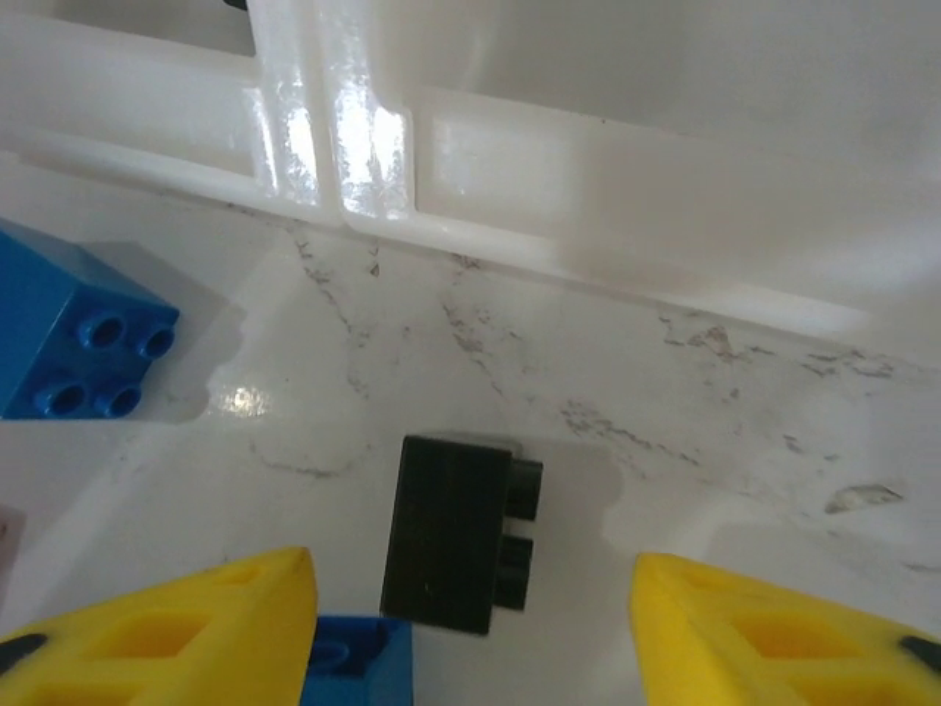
Do we move right or left to line up with the blue lego at (x=83, y=330)?
left
the depth at the blue lego at (x=83, y=330)? Roughly is fine.
~116 mm
